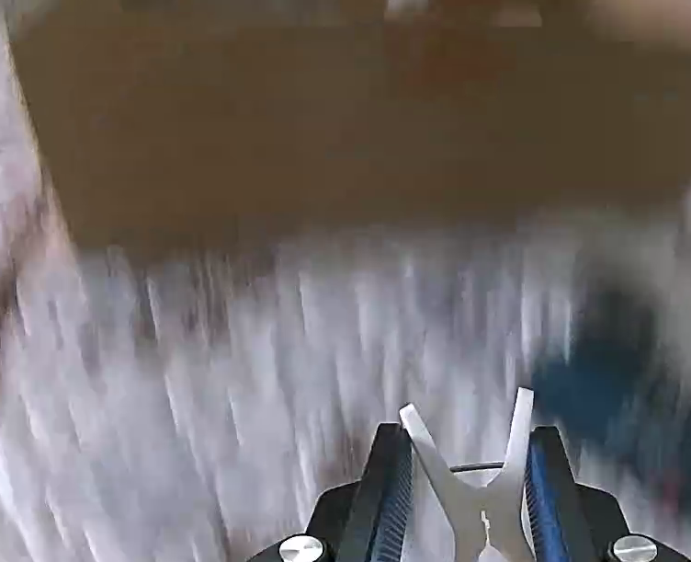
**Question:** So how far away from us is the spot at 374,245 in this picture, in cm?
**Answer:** 25.4 cm.

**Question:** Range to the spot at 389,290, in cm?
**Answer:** 24.4 cm.

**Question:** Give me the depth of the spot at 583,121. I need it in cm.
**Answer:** 21.4 cm.

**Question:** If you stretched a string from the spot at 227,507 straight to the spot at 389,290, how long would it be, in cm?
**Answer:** 11.4 cm.

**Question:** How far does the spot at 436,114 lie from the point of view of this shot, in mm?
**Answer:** 201 mm.

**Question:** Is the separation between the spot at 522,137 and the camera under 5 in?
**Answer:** No.

